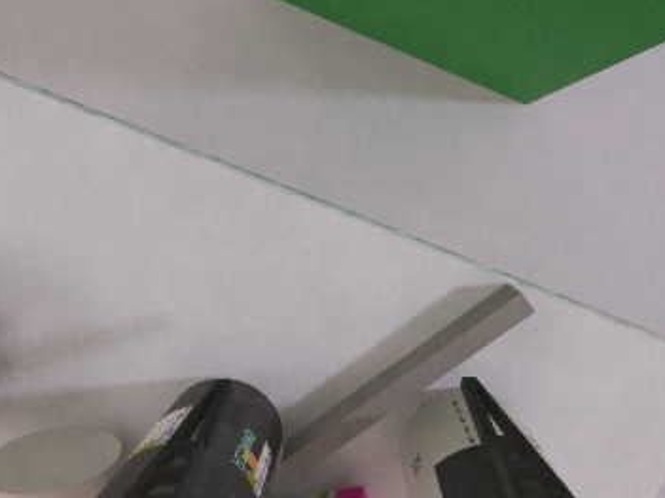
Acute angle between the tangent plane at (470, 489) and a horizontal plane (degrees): 90
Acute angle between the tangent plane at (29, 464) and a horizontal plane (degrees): 90
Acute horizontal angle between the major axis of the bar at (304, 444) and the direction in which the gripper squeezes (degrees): 37
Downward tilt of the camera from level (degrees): 82
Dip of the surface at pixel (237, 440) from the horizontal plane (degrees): 90
